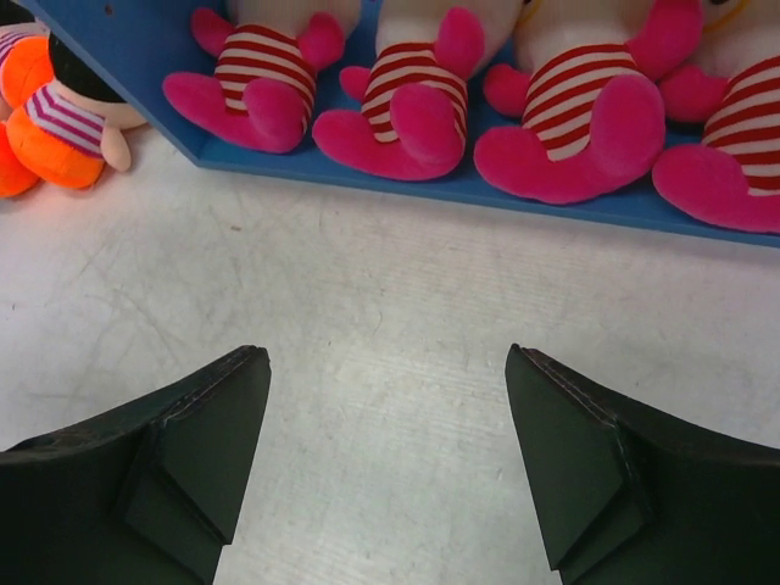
(1) If I poke the right side of the plush toy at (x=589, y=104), as seen in the image, does it move closer to the striped doll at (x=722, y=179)?
A: no
B: yes
Solution: A
(2) Judging by the camera image, is 'the gripper is not to the right of the striped doll' false or true?
A: true
B: false
Solution: A
(3) Would turning the camera left reduce the error in centring the plush toy?
A: no
B: yes
Solution: A
